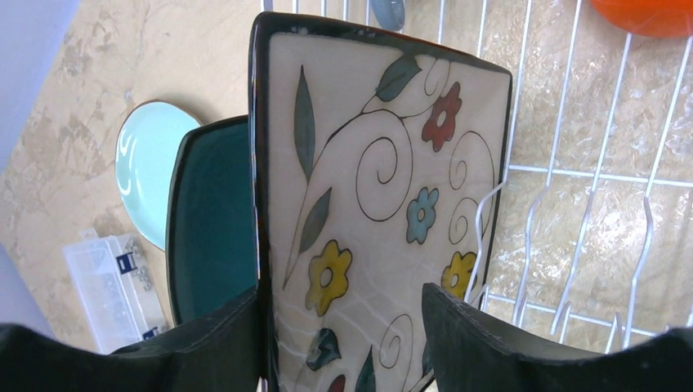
> The flowered square plate at (383, 188) is fixed in place. Closer to the camera or farther from it: which way does the white dish rack at (571, 171) have to go to reach it?
Closer
> Horizontally, does moving the gripper right lead away from the white dish rack at (571, 171)? Reply YES or NO.
NO
> Is the dark teal plate at (212, 221) on the right-hand or left-hand side of the flowered square plate at (383, 188) in this picture?
Left
> Would the fingertips overshoot the level of the dark teal plate at (212, 221) were the gripper moved 1.3 inches forward along its axis? Reply YES or NO.
NO
